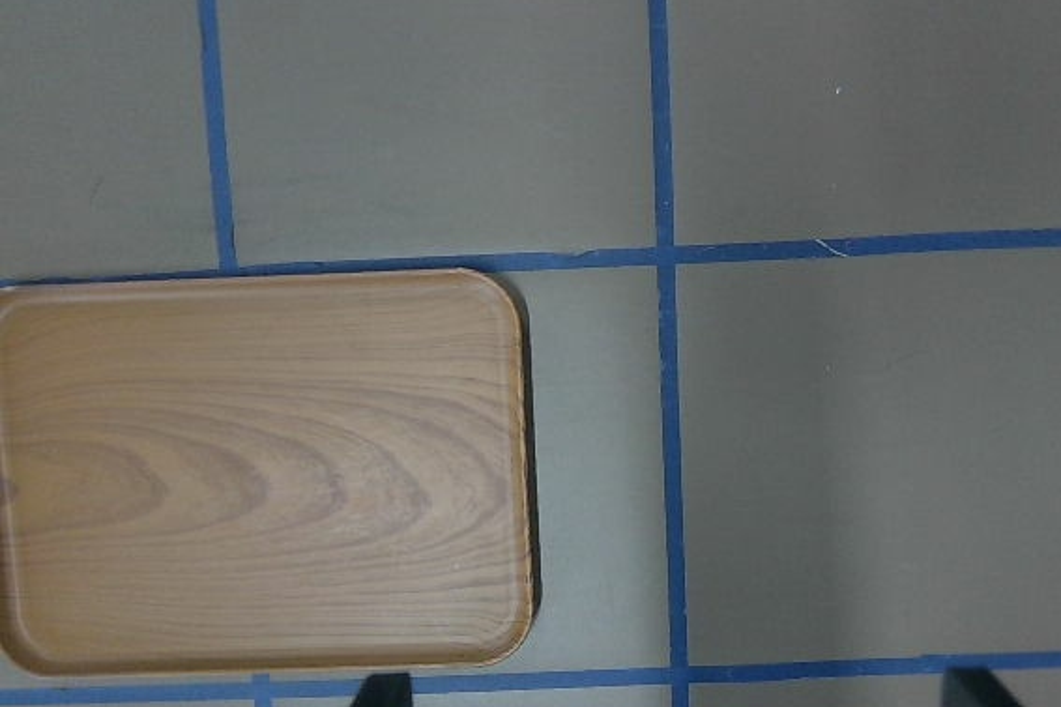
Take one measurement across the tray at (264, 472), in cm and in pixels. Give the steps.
Actual size ≈ 22.5 cm
Edge pixels: (255, 277), (268, 667)
Size in the image = √((268 - 255)² + (667 - 277)²) = 390 px
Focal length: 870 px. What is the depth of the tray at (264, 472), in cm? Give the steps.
Distance from the camera = focal length × actual size / size in the image = 870 × 22.5 / 390 = 50.2 cm
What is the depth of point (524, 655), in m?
0.502
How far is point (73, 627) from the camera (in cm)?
50.2
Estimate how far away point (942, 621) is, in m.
0.498
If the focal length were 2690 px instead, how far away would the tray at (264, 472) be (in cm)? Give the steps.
Distance from the camera = focal length × actual size / size in the image = 2690 × 22.5 / 390 = 155.2 cm
